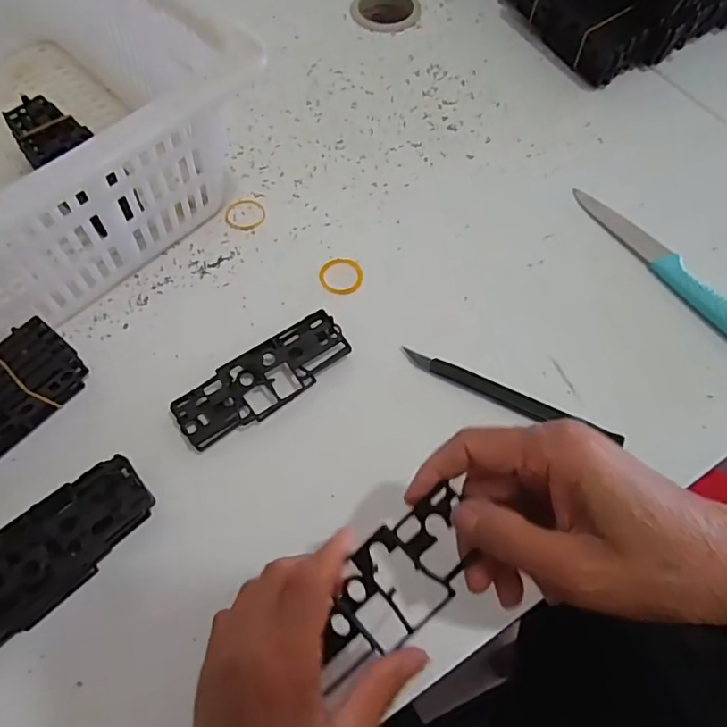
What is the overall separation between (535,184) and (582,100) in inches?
4.45

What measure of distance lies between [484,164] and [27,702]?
479mm

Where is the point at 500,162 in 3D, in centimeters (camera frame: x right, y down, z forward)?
(11.5, -16.9, 46.3)

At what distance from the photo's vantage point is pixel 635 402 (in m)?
0.38

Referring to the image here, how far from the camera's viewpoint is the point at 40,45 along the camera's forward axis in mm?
515

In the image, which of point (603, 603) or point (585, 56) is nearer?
point (603, 603)

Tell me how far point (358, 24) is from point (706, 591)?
54.7cm

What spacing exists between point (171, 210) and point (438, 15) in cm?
35.9

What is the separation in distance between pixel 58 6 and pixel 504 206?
0.46 m

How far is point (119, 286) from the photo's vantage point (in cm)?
40.6

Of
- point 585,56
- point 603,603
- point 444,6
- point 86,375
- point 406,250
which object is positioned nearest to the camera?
point 603,603

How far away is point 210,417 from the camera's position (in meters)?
0.36

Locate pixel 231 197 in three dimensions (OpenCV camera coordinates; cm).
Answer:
(-10.9, -13.8, 44.6)

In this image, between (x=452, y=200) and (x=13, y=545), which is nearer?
(x=13, y=545)

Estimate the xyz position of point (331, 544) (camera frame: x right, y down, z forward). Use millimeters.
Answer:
(-16, 85, 267)

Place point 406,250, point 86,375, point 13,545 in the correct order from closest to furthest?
1. point 13,545
2. point 86,375
3. point 406,250

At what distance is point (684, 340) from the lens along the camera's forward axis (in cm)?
40.1

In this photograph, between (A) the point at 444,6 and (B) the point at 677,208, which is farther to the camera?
(A) the point at 444,6

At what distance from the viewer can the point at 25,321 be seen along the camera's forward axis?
352 mm

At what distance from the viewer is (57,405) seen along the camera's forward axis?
36.0 centimetres

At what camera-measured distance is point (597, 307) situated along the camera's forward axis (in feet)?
1.33

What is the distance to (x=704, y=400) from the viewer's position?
0.38m

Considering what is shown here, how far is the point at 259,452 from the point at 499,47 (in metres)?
0.44
